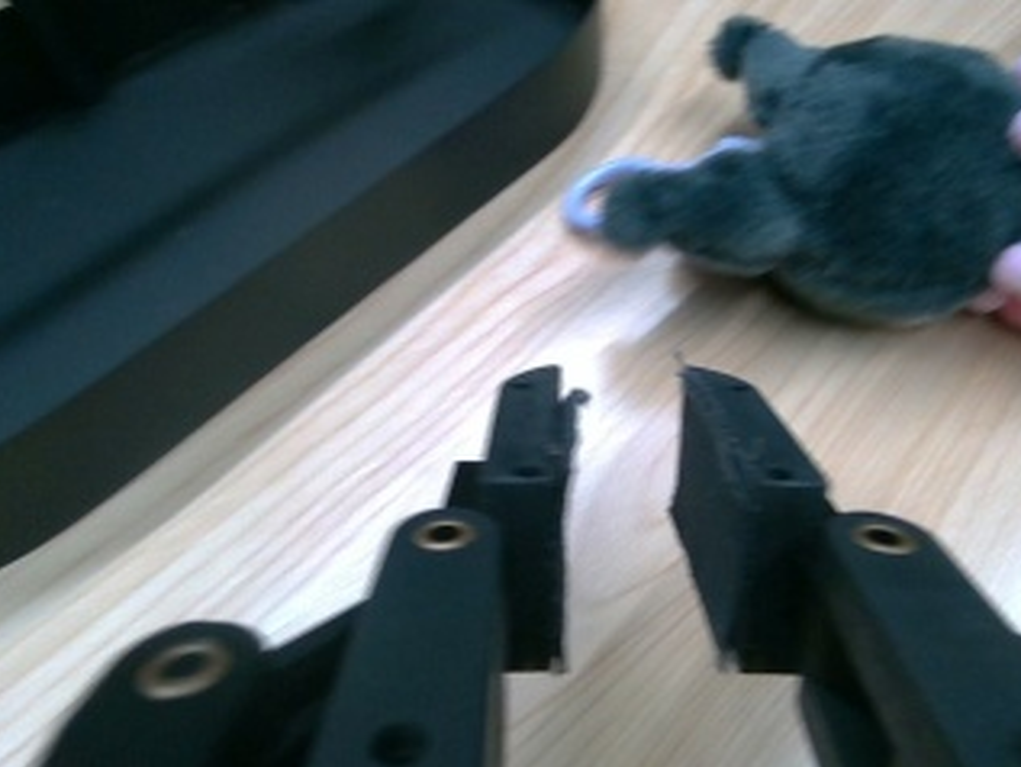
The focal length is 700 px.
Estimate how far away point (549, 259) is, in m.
0.187
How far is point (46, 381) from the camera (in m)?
0.169
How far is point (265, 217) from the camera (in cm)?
19.8
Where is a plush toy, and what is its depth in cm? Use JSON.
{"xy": [864, 204], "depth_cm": 14.5}
